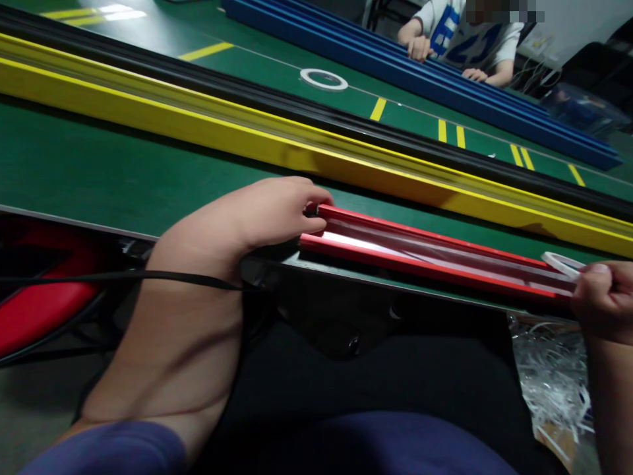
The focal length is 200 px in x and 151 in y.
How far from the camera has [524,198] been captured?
0.859ft

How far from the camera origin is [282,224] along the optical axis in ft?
0.66

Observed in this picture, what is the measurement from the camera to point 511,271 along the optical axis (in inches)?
9.66

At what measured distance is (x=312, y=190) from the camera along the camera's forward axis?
0.22m

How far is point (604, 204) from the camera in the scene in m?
0.29

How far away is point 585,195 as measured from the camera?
311 millimetres

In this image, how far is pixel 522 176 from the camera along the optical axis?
1.032 feet

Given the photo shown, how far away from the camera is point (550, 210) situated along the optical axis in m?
0.26

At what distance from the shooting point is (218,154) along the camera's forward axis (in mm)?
331
